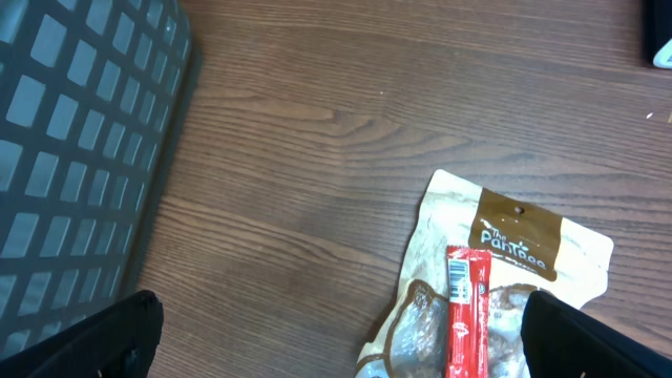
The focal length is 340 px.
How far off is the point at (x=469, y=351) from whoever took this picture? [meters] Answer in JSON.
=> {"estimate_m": 0.25}
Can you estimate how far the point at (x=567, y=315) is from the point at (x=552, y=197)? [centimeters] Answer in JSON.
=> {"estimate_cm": 26}
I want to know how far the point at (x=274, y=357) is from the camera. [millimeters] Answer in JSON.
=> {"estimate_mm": 300}
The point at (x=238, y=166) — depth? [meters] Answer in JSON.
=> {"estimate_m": 0.34}
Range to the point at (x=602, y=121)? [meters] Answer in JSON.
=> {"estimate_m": 0.30}
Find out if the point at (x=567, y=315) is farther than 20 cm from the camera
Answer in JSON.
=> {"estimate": false}
